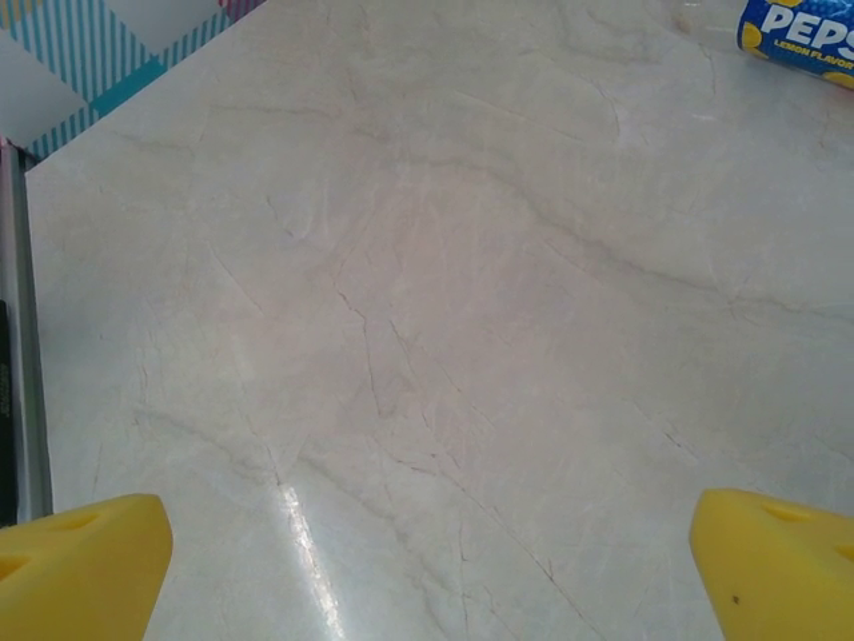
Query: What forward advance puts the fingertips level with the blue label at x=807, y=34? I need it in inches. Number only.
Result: 8.3
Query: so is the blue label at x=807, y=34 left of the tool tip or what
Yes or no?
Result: No
